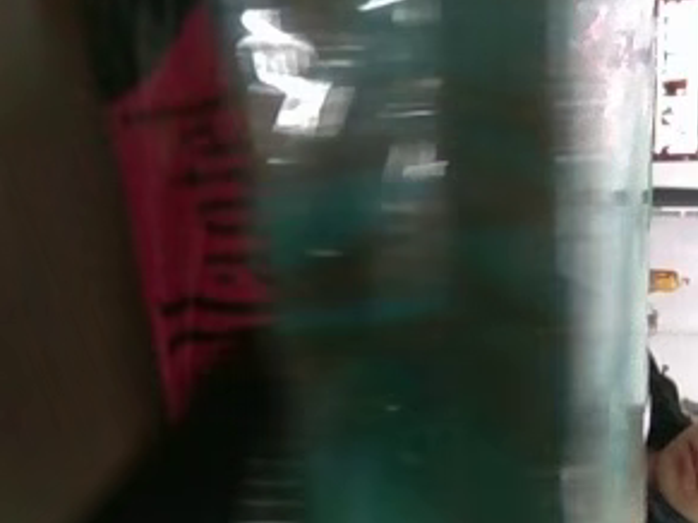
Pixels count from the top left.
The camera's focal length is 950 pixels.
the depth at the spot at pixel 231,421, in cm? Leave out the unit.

7.9

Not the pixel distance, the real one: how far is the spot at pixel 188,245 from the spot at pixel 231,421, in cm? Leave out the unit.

1.7

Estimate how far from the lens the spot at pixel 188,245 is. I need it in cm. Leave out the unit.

8.7

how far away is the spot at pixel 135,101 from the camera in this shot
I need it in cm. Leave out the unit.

8.6

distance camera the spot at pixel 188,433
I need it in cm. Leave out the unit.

8.0

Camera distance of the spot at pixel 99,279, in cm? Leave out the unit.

8.9

